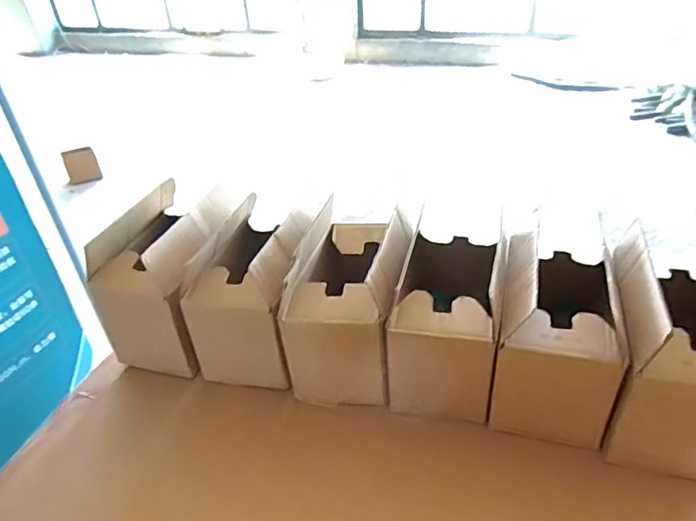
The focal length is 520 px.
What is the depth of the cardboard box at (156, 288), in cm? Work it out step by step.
Edge pixels: (226, 183), (162, 373)
Actual span: about 31.5 cm
Span in the image = sqrt((226 - 162)^2 + (373 - 183)^2) = 200 px
Depth = focal length * actual span / span in the image = 520 * 31.5 / 200 = 81.9 cm
